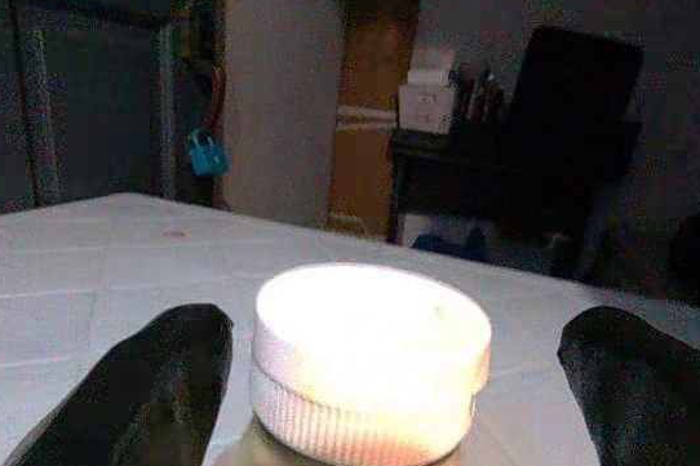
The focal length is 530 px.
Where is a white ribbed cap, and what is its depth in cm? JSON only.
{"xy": [370, 371], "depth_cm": 7.5}
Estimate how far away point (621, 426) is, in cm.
8.3
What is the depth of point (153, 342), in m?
0.080
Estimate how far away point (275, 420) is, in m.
0.084
